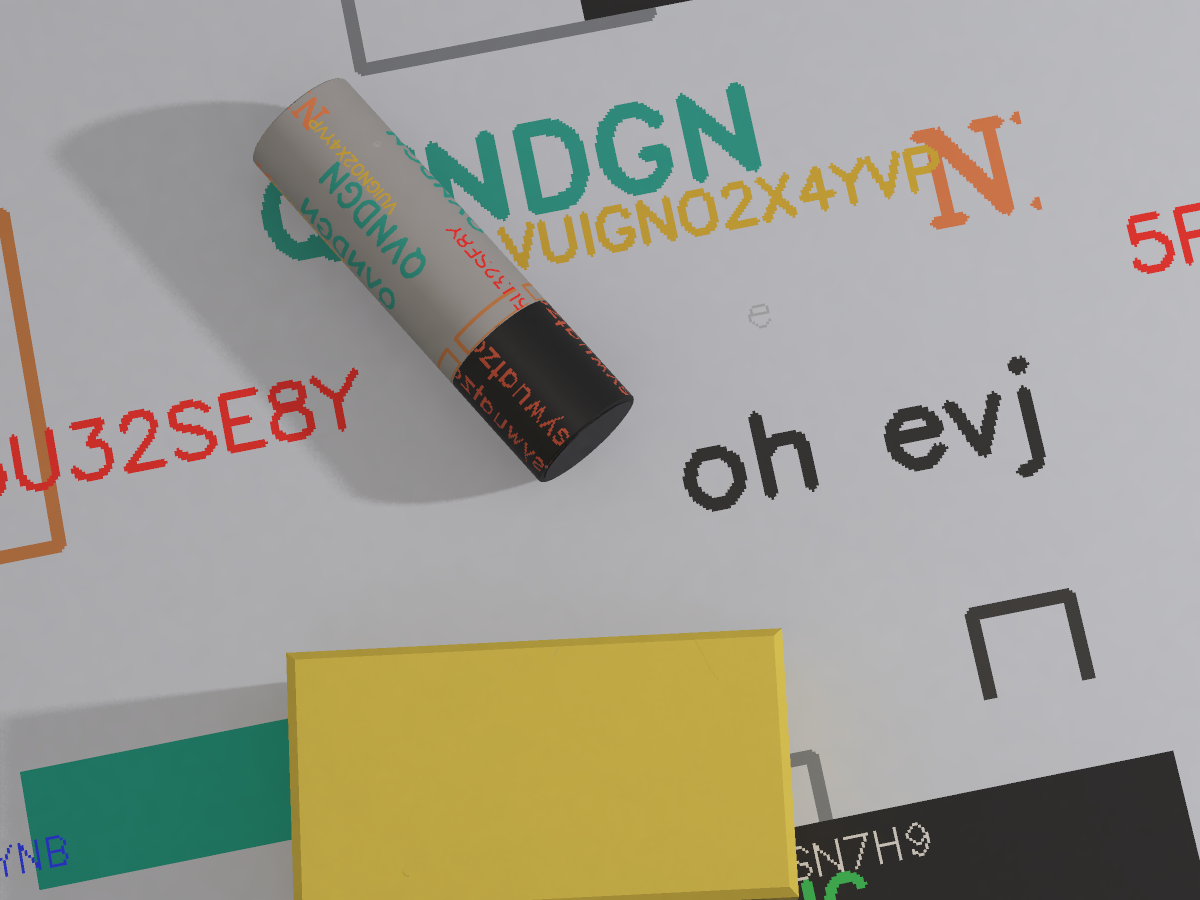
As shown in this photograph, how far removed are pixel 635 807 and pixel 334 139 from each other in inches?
4.23

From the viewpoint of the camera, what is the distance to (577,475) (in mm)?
549

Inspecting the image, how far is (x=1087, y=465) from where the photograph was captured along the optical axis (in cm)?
55.0

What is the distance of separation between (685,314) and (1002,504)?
2.15 inches

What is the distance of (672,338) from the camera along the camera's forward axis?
1.819 feet

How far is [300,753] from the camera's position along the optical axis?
517 mm

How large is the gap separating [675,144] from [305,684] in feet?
0.339

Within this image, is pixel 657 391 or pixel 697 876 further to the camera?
pixel 657 391

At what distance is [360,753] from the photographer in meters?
0.517

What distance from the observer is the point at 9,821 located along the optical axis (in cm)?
53.7

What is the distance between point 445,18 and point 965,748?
13.5 centimetres

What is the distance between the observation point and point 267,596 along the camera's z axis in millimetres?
545

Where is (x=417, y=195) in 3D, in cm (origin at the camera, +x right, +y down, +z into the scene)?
(-2.6, -3.7, 54.2)

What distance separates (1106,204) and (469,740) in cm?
12.8

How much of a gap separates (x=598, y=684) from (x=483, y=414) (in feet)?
0.152

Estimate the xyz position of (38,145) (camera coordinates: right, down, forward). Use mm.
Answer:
(-84, -46, 562)

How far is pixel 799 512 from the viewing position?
0.548 metres

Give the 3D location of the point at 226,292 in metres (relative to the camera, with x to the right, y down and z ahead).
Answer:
(-0.056, -0.023, 0.556)

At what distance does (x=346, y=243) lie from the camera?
1.783ft

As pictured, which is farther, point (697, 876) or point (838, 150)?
point (838, 150)
